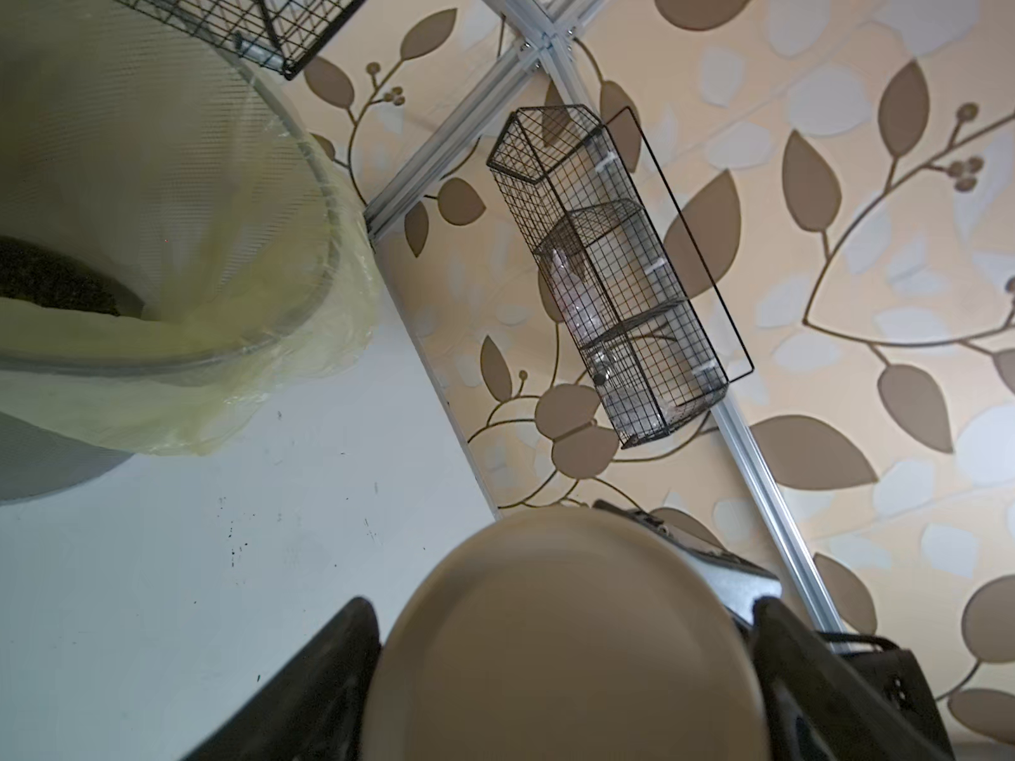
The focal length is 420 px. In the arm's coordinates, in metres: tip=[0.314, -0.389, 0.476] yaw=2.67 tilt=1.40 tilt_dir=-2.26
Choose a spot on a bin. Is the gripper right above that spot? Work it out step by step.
Bin: pixel (317, 217)
Where the gripper would land: (565, 619)
Gap right in the image ≈ -0.092 m
Gap up in the image ≈ 0.268 m
Image right, in the arm's axes = (cos(yaw), sin(yaw)) = (cos(2.67), sin(2.67)) = (-0.891, 0.454)
Image up, in the arm's axes = (-sin(yaw), cos(yaw)) = (-0.454, -0.891)
Move = gap right × image right + gap up × image up = -0.092 × (-0.891, 0.454) + 0.268 × (-0.454, -0.891) = (-0.040, -0.281) m
Target = tip + move = (0.314, -0.389) + (-0.040, -0.281) = (0.274, -0.670) m
Length of the move = √((-0.040)² + (-0.281)²) = 0.284 m
Lined up (within 0.02 m)? 0.284 ≥ 0.02, so no
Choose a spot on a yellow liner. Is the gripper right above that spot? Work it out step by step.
Yellow liner: pixel (327, 369)
Where the gripper would land: (565, 619)
Gap right in the image ≈ -0.030 m
Gap up in the image ≈ 0.187 m
Image right, in the arm's axes = (cos(yaw), sin(yaw)) = (cos(2.67), sin(2.67)) = (-0.891, 0.454)
Image up, in the arm's axes = (-sin(yaw), cos(yaw)) = (-0.454, -0.891)
Move = gap right × image right + gap up × image up = -0.030 × (-0.891, 0.454) + 0.187 × (-0.454, -0.891) = (-0.058, -0.180) m
Target = tip + move = (0.314, -0.389) + (-0.058, -0.180) = (0.256, -0.569) m
Length of the move = √((-0.058)² + (-0.180)²) = 0.189 m
Lined up (within 0.02 m)? 0.189 ≥ 0.02, so no
